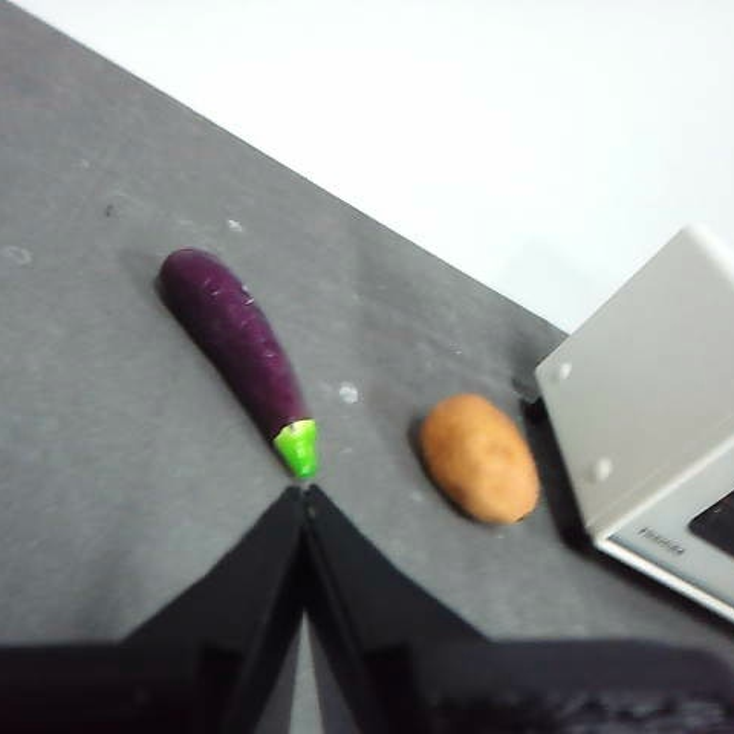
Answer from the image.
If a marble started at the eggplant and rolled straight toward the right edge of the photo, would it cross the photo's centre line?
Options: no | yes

yes

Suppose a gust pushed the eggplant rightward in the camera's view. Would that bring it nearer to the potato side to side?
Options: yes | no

yes

